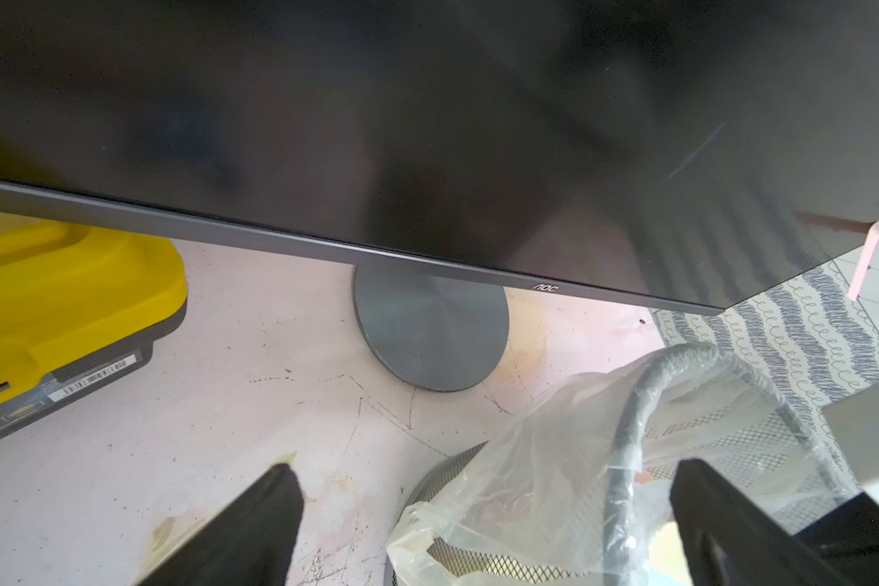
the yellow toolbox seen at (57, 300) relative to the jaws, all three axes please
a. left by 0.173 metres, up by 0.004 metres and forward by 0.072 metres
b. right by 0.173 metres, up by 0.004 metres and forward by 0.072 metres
a
